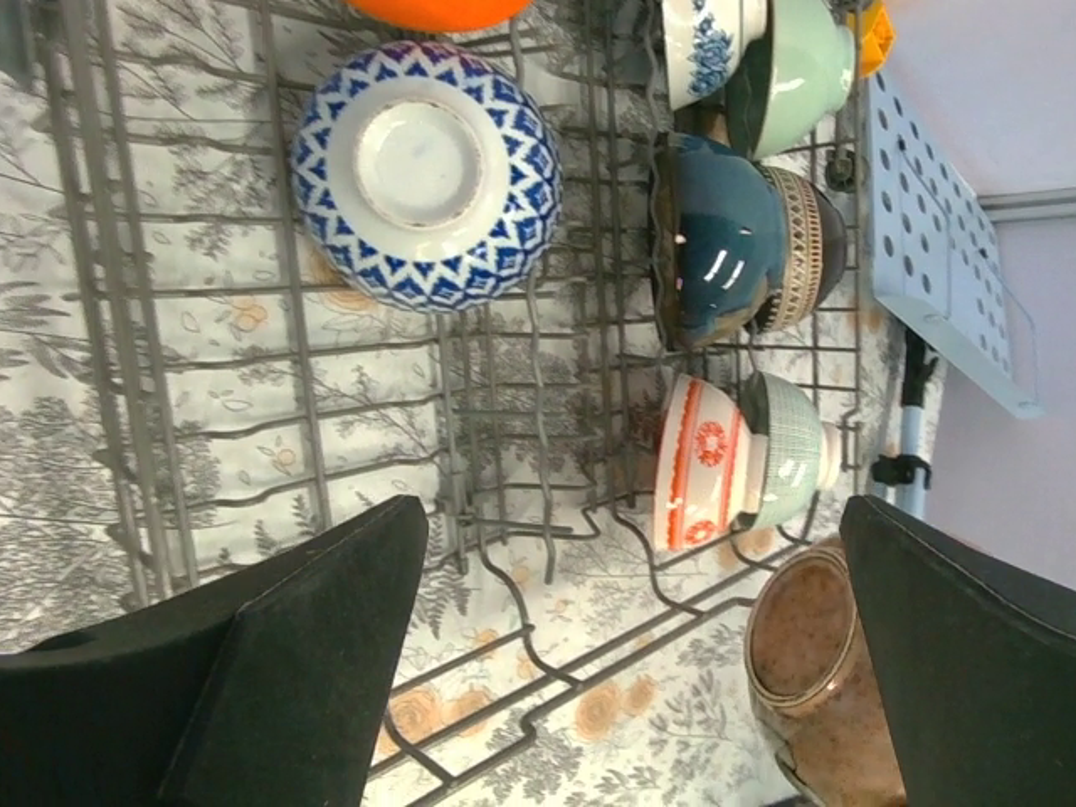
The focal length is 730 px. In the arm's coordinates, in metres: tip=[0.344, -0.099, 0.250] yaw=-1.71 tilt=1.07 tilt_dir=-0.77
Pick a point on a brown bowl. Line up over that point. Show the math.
Brown bowl: pixel (819, 713)
Going straight down, the gripper lands at: (239, 419)
Gap right in the image ≈ 0.116 m
Gap up in the image ≈ -0.098 m
Image right, in the arm's axes = (cos(yaw), sin(yaw)) = (cos(-1.71), sin(-1.71)) = (-0.139, -0.990)
Image up, in the arm's axes = (-sin(yaw), cos(yaw)) = (0.990, -0.139)
Move = gap right · image right + gap up · image up = 0.116 · (-0.139, -0.990) + (-0.098) · (0.990, -0.139) = (-0.113, -0.101) m
Target = tip + move = (0.344, -0.099) + (-0.113, -0.101) = (0.231, -0.200) m
Length of the move = √((-0.113)² + (-0.101)²) = 0.152 m
Already lined up (within 0.02 m)? 0.152 ≥ 0.02, so no
